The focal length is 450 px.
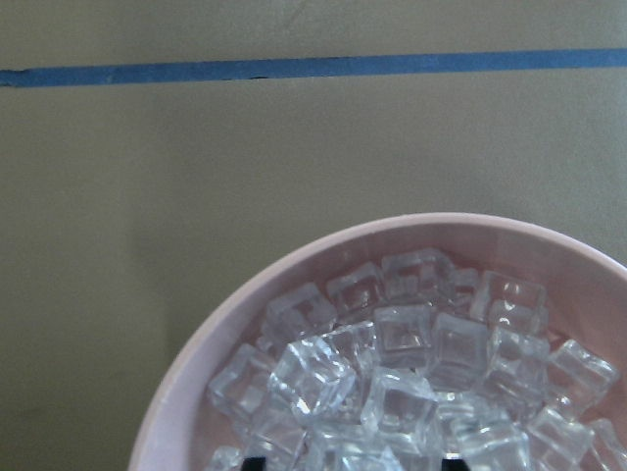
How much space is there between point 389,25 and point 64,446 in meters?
0.279

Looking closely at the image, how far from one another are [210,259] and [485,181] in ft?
0.500

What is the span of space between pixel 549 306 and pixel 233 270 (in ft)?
0.485

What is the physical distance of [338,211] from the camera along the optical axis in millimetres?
241

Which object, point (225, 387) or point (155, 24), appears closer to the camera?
point (225, 387)

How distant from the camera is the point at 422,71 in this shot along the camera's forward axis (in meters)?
0.243

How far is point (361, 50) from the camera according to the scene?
0.242 m

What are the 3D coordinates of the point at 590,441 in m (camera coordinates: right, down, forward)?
(0.113, 0.085, 0.185)

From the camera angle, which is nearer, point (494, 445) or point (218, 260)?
point (494, 445)

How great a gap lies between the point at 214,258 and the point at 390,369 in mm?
108

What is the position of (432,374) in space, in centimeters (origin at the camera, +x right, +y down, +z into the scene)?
(4.7, 5.6, 18.2)

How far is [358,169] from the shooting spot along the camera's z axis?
24.1cm

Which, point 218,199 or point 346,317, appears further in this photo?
point 218,199

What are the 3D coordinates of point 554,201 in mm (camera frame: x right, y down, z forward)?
(130, -17, 244)

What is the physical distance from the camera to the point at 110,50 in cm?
23.7

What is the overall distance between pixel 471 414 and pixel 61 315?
0.203m

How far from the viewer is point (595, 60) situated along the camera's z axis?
247 mm

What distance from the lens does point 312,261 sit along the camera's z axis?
15.1 centimetres

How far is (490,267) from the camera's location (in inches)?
7.07

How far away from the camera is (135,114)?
0.237 metres

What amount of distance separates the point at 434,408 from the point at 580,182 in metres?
0.152
